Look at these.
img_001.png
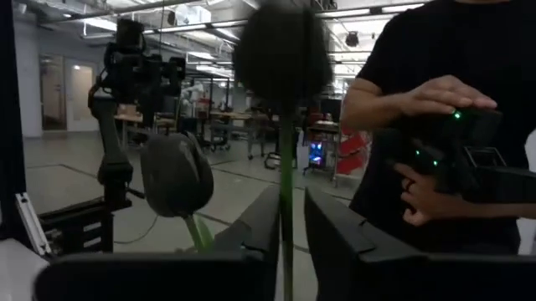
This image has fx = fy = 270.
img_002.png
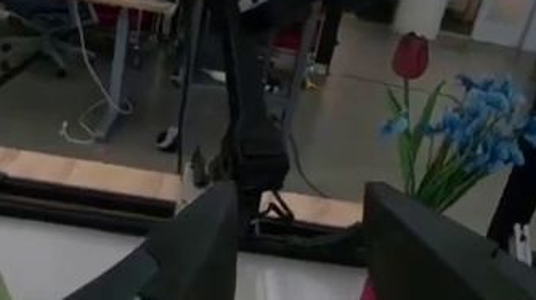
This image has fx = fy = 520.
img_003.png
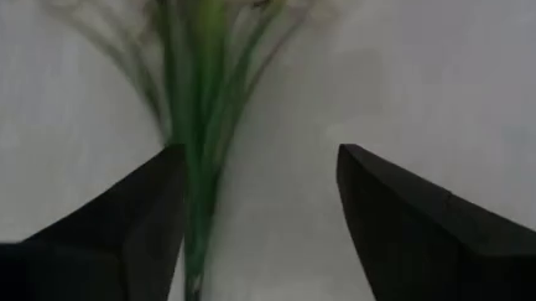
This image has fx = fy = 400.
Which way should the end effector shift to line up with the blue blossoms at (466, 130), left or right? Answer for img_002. Right
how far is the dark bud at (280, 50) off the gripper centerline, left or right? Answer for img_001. Left 0.7 cm
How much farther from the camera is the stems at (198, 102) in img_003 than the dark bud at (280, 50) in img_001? 12.1 cm
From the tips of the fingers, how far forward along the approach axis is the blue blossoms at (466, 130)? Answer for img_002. 32.8 cm
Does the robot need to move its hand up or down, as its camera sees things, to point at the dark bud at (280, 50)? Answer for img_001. Up
